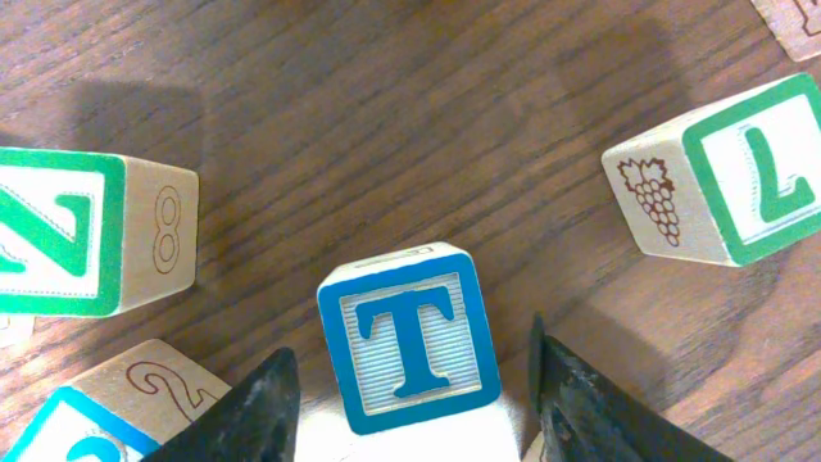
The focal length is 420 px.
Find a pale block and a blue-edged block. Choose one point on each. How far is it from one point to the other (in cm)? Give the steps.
Pale block: at (98, 209), depth ≈ 7.4 cm
Blue-edged block: at (403, 315), depth ≈ 7.7 cm
Difference in the image plane ≈ 5.8 cm
Depth difference = 7.7 - 7.4 = 0.3 cm
Distance = √(difference in the image plane² + depth difference²) = √(5.8² + 0.3²) = 5.8 cm
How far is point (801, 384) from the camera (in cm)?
11.4
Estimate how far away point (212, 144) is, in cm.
10.4
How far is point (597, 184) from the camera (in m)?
0.109
